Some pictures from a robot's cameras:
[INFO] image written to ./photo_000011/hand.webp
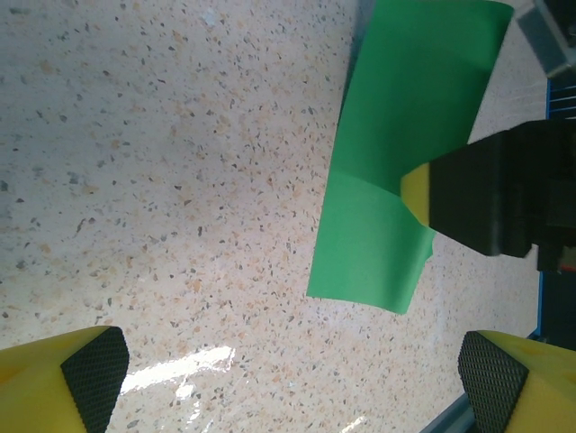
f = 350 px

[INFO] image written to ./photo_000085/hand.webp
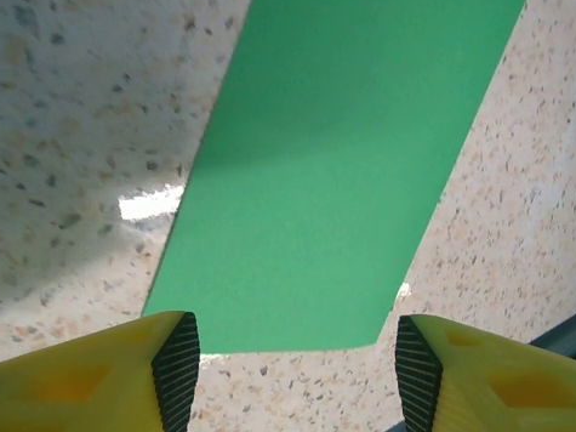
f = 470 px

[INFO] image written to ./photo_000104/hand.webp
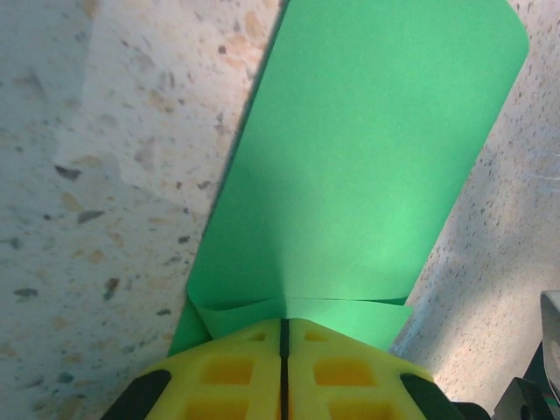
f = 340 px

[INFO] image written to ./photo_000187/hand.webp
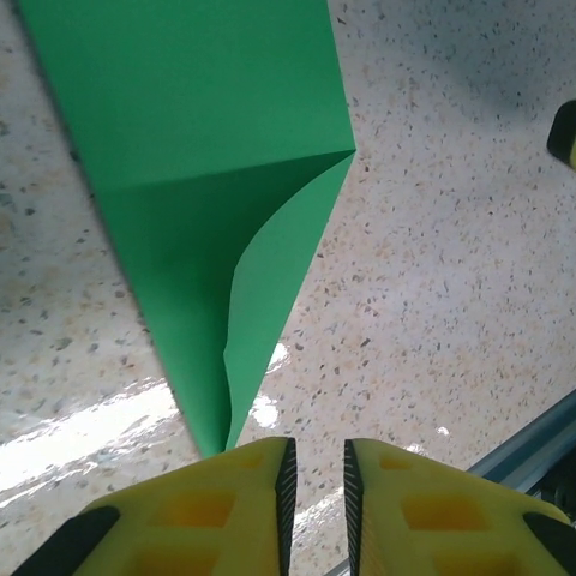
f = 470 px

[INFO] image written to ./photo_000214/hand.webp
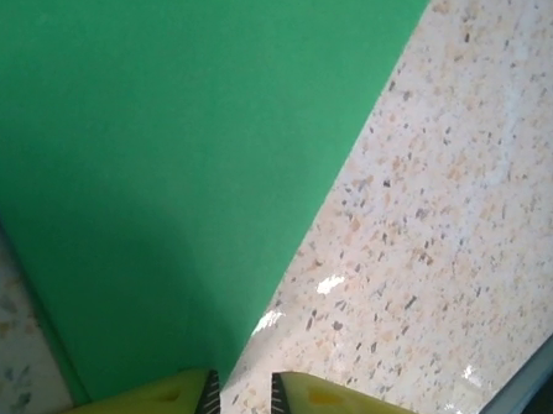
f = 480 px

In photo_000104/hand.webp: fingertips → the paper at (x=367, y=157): 5.3 centimeters
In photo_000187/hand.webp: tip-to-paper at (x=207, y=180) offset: left: 3.7 centimeters, up: 3.5 centimeters, forward: 8.1 centimeters
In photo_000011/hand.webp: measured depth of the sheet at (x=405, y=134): 22.9 centimeters
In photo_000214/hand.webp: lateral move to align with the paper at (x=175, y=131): left: 1.0 centimeters
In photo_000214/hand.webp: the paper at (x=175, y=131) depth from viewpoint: 7.1 centimeters
